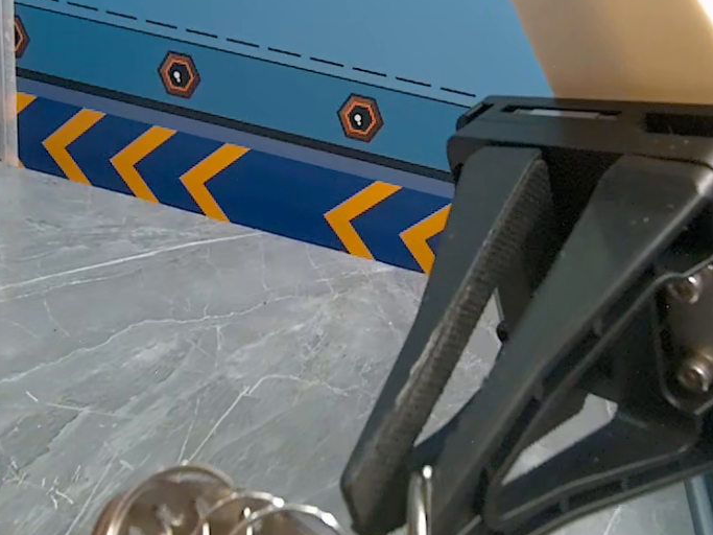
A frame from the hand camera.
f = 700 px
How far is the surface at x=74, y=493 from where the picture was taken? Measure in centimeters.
39.7
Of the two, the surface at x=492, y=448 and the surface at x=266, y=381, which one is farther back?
surface at x=266, y=381
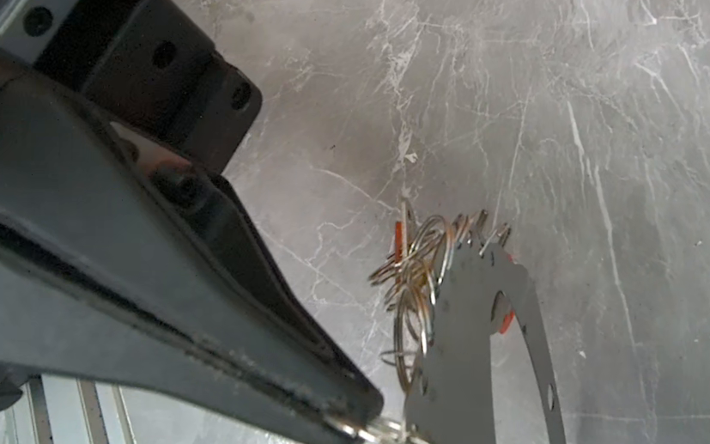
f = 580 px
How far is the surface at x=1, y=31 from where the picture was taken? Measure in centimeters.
12.0
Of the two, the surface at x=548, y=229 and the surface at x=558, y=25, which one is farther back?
surface at x=558, y=25
